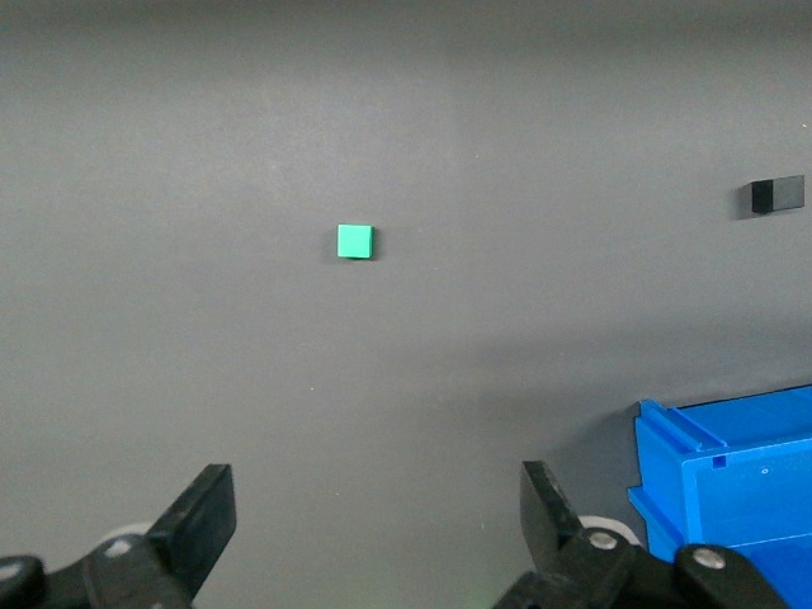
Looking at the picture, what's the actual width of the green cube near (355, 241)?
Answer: 4 cm
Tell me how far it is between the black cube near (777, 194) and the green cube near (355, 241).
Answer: 49 cm
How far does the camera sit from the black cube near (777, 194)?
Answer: 56 cm
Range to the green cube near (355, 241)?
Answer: 56 cm
